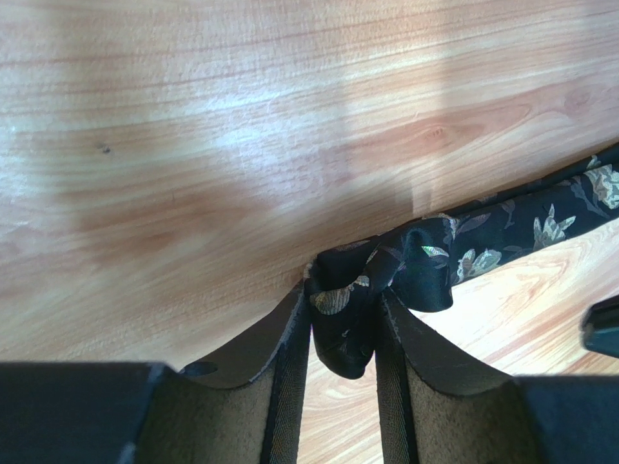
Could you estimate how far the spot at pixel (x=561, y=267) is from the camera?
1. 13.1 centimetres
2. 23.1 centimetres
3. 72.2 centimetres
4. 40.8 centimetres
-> 2
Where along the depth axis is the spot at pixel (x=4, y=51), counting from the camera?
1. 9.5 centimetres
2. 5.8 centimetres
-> 1
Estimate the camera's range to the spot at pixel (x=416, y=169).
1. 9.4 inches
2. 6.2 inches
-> 2
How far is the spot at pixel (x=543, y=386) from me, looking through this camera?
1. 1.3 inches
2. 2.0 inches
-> 1
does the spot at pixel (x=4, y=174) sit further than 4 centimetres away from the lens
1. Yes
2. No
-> 1
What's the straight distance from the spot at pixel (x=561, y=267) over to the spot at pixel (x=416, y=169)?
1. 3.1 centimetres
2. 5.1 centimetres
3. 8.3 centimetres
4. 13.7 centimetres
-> 4
